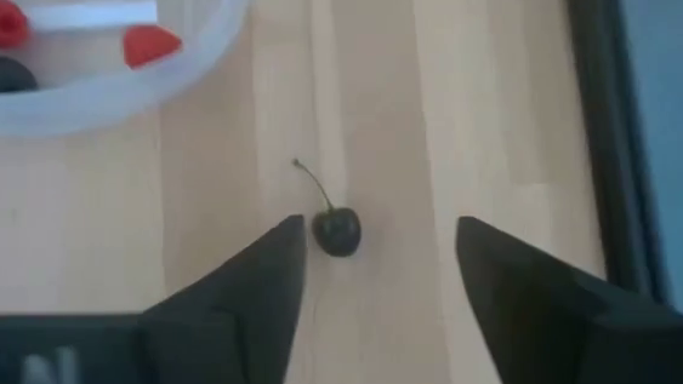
If the red strawberry at column 152, row 41 should be pushed toward the dark cherry at column 335, row 224, do the fingers go on its left or right side in the camera image?
(a) right (b) left

(b) left

After swapping the positions of the dark cherry at column 335, row 224 and the red strawberry at column 152, row 41 in an editor, which side of the dark cherry at column 335, row 224 is the red strawberry at column 152, row 41 on, left or right?
(a) left (b) right

(b) right

